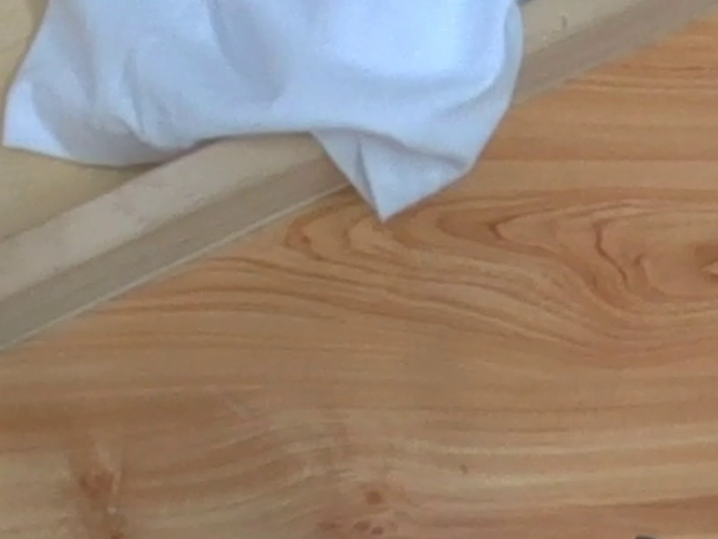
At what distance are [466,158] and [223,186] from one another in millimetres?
76

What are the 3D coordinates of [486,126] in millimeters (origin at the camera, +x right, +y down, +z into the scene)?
(39, -43, 377)

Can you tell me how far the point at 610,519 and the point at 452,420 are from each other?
0.218 ft

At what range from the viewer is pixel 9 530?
0.36 metres

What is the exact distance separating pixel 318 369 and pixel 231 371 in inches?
1.19

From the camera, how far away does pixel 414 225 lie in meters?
0.43

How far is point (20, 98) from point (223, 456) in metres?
0.14

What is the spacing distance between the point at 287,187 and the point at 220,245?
0.118 ft

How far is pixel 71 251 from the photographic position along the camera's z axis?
0.34m

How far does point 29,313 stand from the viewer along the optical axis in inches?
14.26

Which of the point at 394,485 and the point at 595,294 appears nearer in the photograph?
the point at 394,485

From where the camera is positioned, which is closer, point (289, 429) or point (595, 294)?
point (289, 429)

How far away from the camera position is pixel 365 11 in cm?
36.2

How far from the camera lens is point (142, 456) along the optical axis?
1.244 feet

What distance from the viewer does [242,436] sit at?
1.279 ft

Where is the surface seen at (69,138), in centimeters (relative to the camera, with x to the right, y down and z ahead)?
(-9.7, -4.3, 39.4)

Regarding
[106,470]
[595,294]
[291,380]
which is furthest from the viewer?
[595,294]

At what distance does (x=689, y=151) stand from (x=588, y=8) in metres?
0.09

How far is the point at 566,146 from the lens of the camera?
457 mm

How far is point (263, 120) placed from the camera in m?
0.36

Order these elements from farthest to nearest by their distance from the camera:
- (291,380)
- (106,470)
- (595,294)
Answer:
1. (595,294)
2. (291,380)
3. (106,470)

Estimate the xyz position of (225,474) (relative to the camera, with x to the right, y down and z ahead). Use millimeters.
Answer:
(-45, 68, 384)

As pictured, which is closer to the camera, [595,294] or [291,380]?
[291,380]
